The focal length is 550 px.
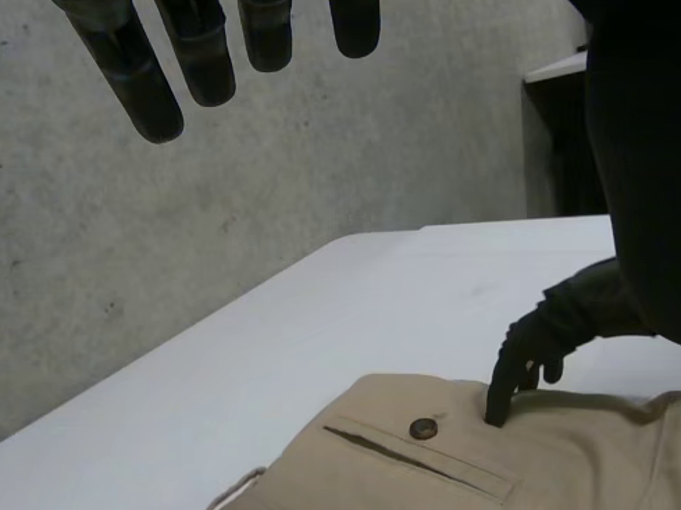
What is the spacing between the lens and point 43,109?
63.6cm

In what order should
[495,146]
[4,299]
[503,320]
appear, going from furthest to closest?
1. [495,146]
2. [4,299]
3. [503,320]

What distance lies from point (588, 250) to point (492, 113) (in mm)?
974

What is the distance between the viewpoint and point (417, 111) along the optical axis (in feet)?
3.976

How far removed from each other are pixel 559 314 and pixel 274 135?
689mm

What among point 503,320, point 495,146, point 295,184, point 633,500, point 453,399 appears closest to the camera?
point 633,500

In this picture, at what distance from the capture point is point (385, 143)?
3.682ft

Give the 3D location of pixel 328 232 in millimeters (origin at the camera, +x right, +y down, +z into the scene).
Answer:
(-20, -40, 988)

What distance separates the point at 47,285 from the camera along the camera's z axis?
63.6cm

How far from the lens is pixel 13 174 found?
2.007ft

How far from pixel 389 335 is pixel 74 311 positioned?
377 mm

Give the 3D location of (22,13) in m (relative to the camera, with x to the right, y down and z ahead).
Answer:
(-0.350, -0.267, 0.622)

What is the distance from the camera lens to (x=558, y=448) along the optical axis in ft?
0.962

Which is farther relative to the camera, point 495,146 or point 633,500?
point 495,146

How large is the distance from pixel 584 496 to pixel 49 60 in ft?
2.239

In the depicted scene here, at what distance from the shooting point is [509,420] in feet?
1.060

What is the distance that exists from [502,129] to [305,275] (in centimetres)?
94.9

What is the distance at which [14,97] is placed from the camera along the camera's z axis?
24.20 inches

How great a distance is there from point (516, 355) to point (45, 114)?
0.589m

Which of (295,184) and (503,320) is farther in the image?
(295,184)

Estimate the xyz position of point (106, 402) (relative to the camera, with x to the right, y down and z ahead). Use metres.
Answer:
(-0.254, 0.161, 0.606)

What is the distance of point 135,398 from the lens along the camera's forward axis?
594mm

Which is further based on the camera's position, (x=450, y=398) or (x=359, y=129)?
(x=359, y=129)
